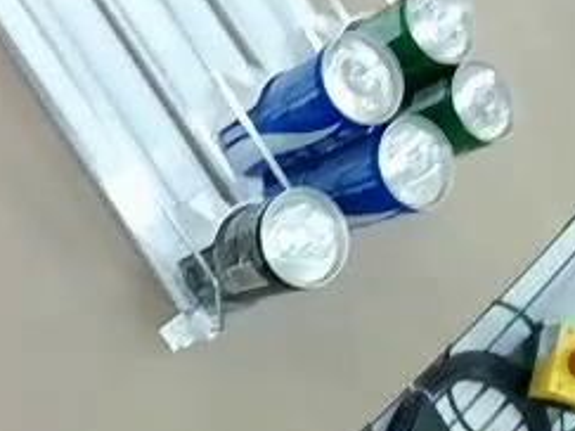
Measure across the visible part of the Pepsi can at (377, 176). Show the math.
Actual size ≈ 4.5 cm
Endpoints: (360, 140), (396, 215)
Size in the image = √((396 − 360)² + (215 − 140)²) = 83 px
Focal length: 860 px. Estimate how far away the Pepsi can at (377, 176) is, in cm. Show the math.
Depth = focal length × actual size / size in the image = 860 × 4.5 / 83 = 46.6 cm
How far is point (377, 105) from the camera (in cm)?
44.8
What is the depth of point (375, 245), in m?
0.609
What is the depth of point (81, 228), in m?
0.527
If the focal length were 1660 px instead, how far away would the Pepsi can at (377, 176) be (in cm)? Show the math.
Depth = focal length × actual size / size in the image = 1660 × 4.5 / 83 = 90.0 cm
